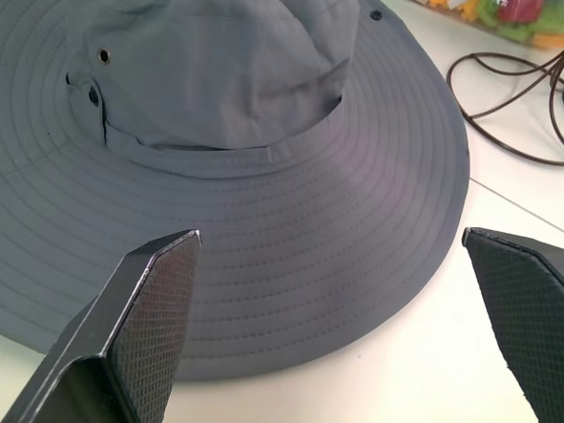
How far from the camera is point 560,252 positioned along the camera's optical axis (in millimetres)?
73

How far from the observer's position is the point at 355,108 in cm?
23.9

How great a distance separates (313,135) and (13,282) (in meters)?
0.16

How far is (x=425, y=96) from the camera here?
266 millimetres

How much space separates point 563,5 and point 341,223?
1.050 feet

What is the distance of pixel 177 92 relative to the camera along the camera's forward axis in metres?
0.16

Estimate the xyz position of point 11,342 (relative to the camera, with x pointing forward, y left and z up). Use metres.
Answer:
(0.147, 0.108, -0.053)

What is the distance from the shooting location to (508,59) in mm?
349

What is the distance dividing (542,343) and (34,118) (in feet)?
0.73

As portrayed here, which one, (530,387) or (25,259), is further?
(25,259)

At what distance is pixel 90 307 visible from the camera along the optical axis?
0.06 metres

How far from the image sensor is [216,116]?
173 mm

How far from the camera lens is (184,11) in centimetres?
14.4

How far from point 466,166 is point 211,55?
6.81 inches

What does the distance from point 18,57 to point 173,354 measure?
8.30 inches

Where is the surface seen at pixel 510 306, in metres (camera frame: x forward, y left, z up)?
(0.081, -0.049, -0.021)

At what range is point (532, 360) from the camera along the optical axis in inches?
2.89

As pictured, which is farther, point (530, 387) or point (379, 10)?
point (379, 10)

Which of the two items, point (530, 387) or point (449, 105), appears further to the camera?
point (449, 105)

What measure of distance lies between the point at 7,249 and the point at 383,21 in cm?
30.3

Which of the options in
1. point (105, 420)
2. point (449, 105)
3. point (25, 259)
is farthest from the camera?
point (449, 105)

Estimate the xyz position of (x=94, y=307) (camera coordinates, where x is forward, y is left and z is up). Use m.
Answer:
(0.063, 0.032, -0.016)

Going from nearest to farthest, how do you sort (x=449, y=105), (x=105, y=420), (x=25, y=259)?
1. (x=105, y=420)
2. (x=25, y=259)
3. (x=449, y=105)
